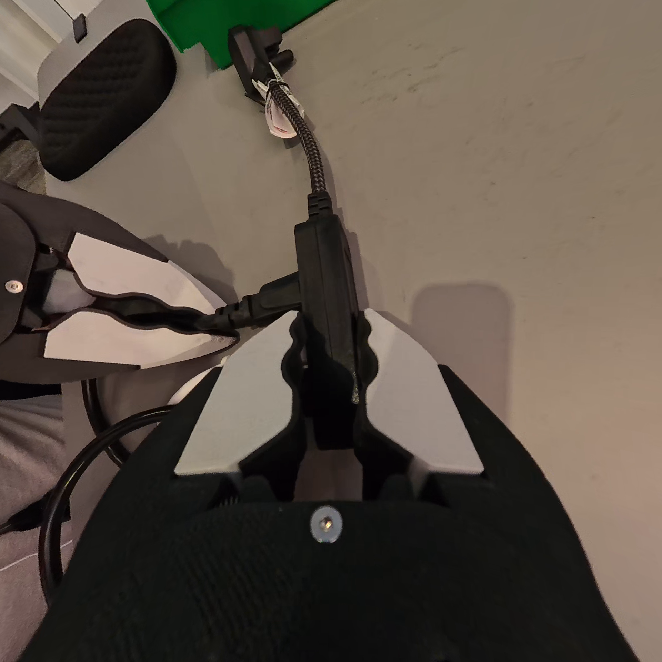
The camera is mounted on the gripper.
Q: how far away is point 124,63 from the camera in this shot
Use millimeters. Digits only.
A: 276
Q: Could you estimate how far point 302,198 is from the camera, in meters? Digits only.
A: 0.20
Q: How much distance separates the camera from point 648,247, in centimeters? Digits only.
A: 13
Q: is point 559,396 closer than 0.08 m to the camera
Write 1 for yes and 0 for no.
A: 0
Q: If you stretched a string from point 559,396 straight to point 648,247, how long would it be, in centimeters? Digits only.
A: 8
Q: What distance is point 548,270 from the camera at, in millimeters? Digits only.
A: 140
